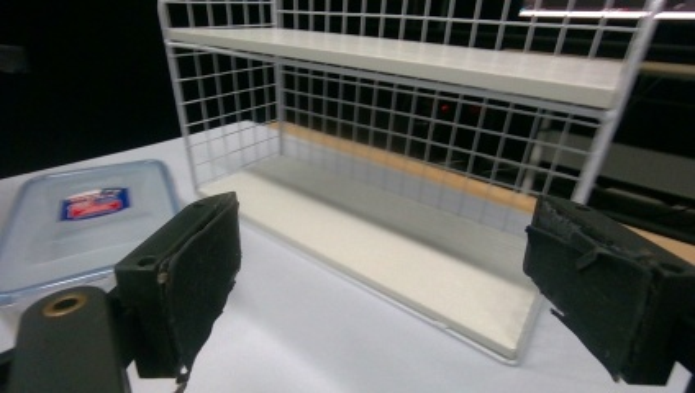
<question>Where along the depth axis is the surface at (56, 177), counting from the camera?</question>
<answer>About 341 millimetres.</answer>
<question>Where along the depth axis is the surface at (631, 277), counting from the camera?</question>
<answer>About 62 millimetres.</answer>
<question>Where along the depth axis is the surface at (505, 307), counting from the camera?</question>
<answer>About 293 millimetres.</answer>
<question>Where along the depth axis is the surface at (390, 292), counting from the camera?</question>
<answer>About 309 millimetres.</answer>
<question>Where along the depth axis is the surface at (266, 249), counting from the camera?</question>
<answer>About 370 millimetres.</answer>
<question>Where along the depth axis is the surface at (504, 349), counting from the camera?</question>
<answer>About 260 millimetres.</answer>
